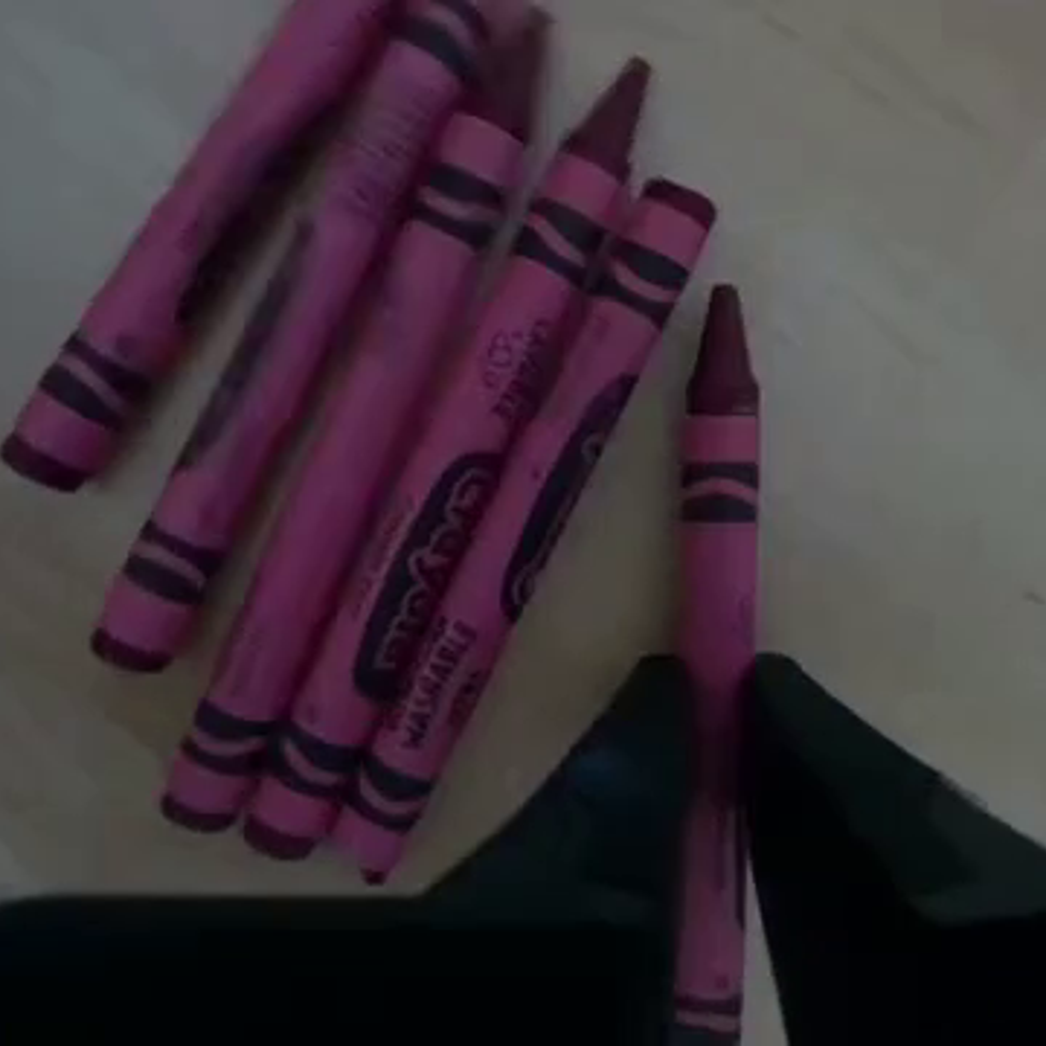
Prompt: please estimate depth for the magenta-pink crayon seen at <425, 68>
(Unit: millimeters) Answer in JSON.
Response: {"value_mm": 88}

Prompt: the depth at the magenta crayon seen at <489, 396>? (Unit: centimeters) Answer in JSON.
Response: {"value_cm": 9.1}

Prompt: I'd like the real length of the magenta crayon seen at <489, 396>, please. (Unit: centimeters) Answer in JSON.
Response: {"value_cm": 8.8}

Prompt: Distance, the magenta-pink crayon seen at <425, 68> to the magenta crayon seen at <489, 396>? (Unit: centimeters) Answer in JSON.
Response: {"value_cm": 3.1}

